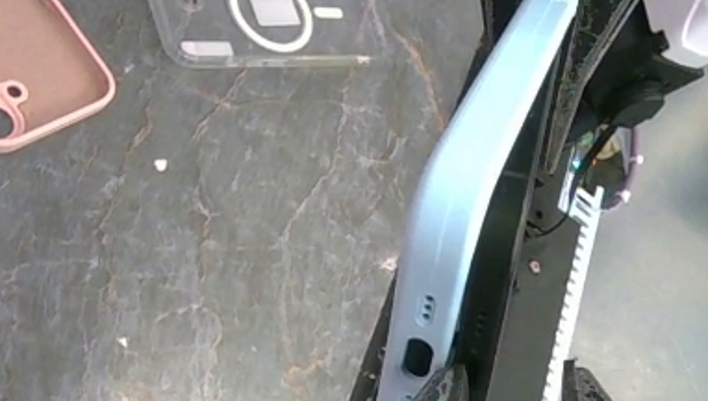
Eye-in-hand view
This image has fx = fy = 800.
Q: How far is the point at (110, 279) from me, looking through this camera? Round it.
A: 43 cm
Q: The point at (403, 67) is how far from the camera? Round it.
A: 58 cm
Q: Along the viewing direction, how far away is the point at (86, 104)? Round it.
A: 45 cm
Q: Is the point at (117, 310) in excess of 70 cm from the lens?
A: no
